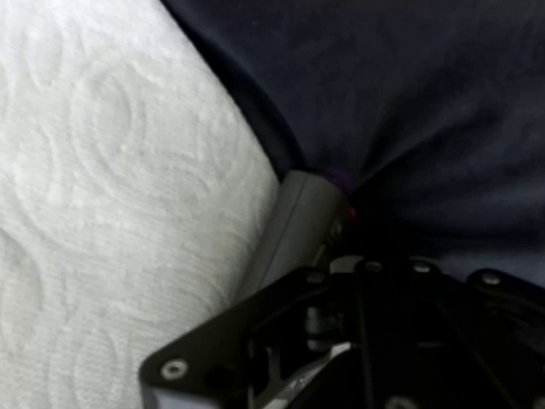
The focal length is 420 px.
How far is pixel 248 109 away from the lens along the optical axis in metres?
0.147

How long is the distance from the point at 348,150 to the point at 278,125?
0.089 ft

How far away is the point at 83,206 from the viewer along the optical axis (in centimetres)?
12.9

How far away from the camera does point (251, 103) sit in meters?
0.147

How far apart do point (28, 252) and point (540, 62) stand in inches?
7.85

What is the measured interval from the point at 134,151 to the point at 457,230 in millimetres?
130

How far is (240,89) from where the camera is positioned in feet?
0.478

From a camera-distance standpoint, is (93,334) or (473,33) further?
(473,33)

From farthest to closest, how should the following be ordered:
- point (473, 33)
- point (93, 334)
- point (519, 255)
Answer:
1. point (519, 255)
2. point (473, 33)
3. point (93, 334)

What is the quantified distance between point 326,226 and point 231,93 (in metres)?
0.057

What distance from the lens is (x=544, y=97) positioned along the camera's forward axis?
0.555 feet

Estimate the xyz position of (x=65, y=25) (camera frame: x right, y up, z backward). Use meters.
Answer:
(-0.061, 0.053, -0.126)

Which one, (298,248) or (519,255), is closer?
(298,248)

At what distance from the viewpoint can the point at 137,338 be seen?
136mm

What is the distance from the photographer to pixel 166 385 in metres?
0.082

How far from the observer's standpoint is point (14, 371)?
12.6 cm

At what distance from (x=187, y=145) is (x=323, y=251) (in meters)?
0.058

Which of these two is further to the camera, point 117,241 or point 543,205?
point 543,205

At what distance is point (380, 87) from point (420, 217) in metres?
0.055

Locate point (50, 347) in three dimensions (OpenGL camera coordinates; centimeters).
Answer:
(-6.6, -4.3, -12.8)

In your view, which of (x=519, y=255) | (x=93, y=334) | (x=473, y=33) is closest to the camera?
(x=93, y=334)

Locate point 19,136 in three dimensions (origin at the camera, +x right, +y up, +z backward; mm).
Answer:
(-72, 20, -124)

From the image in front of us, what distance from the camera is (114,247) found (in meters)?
0.133
